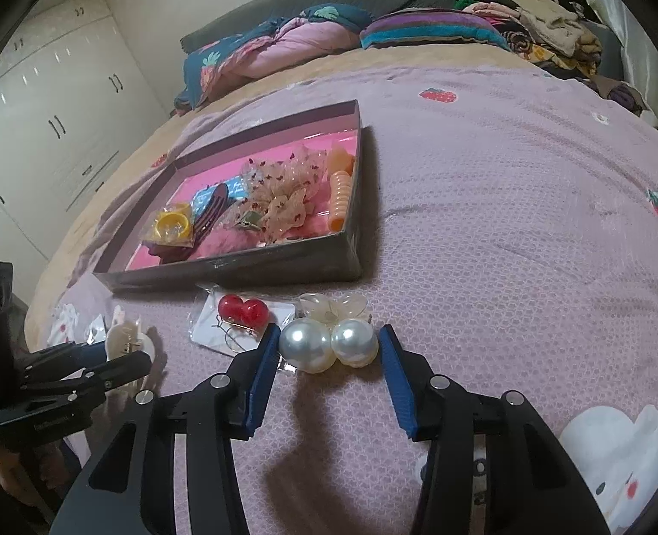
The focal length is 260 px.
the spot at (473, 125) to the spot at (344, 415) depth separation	11.3 cm.
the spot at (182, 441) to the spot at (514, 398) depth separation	5.6 cm.
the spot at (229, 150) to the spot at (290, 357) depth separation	22.2 cm.
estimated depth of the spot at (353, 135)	27.8 cm.
